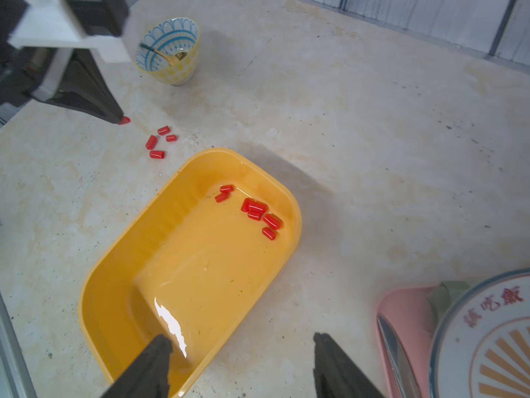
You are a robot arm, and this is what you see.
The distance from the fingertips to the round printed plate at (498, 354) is 24.4 centimetres.
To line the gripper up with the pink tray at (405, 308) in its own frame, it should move 16.3 centimetres to the right and 9.5 centimetres down.
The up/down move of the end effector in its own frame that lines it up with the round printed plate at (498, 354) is 9.8 centimetres down.
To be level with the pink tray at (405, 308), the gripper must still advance 9.9 centimetres.
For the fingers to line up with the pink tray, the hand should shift 16.3 centimetres to the right.
